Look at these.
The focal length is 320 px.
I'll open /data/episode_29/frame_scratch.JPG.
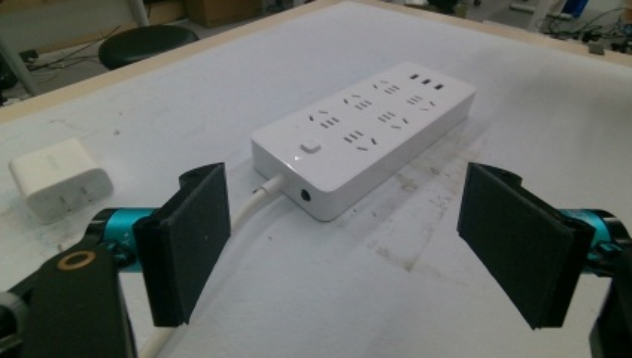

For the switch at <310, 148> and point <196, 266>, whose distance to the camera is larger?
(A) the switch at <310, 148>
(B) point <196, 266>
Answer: (A) the switch at <310, 148>
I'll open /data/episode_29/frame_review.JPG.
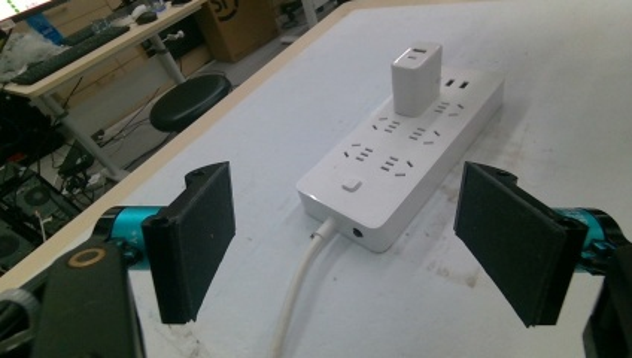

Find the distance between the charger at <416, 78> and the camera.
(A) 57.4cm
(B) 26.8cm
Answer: (B) 26.8cm
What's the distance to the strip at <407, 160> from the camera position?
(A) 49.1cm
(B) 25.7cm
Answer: (B) 25.7cm
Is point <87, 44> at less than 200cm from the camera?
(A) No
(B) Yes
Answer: (B) Yes
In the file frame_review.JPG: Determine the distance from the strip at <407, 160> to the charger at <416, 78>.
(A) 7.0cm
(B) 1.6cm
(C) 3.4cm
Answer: (A) 7.0cm
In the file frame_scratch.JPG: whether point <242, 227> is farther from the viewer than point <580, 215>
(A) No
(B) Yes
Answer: (B) Yes
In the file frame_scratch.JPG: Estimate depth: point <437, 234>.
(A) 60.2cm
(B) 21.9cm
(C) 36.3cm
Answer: (B) 21.9cm
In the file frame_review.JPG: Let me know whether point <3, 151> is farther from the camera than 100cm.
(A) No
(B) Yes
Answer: (B) Yes
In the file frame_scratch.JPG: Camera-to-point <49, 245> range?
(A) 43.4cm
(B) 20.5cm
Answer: (B) 20.5cm
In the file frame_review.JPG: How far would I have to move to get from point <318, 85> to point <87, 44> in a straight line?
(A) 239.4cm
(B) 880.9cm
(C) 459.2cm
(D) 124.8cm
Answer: (D) 124.8cm
